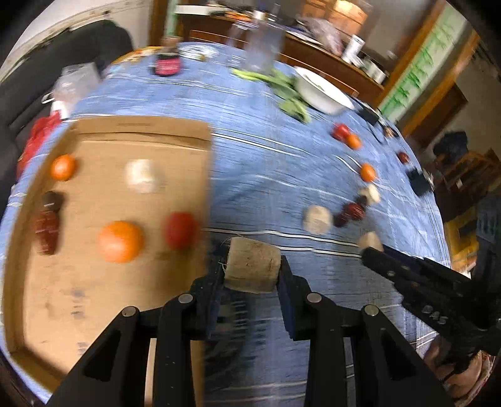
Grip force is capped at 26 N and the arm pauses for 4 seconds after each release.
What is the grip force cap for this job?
The grip force is capped at 26 N.
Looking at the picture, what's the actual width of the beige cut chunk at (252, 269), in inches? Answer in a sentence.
Side to side, the width of the beige cut chunk at (252, 269) is about 1.2 in.
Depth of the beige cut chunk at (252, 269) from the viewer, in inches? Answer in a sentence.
The beige cut chunk at (252, 269) lies at roughly 4.1 in from the camera.
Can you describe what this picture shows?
Black gripper fingers hold a pale beige chunk above a blue cloth-covered table, with a shallow brown box and various small food-like items, a white bowl and a clear pitcher around it.
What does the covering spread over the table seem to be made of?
It seems to be made of blue woven fabric.
